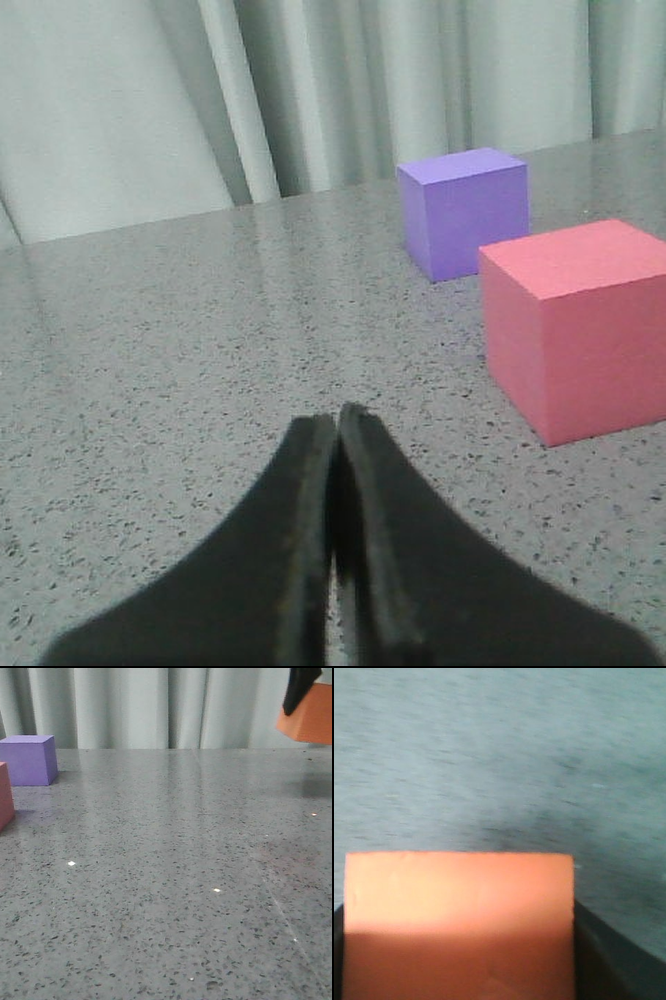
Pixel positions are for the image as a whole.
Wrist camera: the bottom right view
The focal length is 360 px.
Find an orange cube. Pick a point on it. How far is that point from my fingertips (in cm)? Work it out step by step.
Where the fingertips would meet: pixel (465, 914), depth ~ 11.7 cm
Orange cube: pixel (459, 922), depth ~ 9.0 cm
Forward = object depth - fingertip depth = 9.0 - 11.7 = -2.7 cm
Right of the fingertips ~ -0.2 cm
Down from the fingertips ~ -0.5 cm
Total distance = sqrt(forward**2 + right**2 + down**2) = sqrt((-2.7)**2 + (-0.2)**2 + (-0.5)**2) = 2.8 cm
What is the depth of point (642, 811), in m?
0.23
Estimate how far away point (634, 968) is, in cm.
7.1
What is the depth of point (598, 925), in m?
0.09
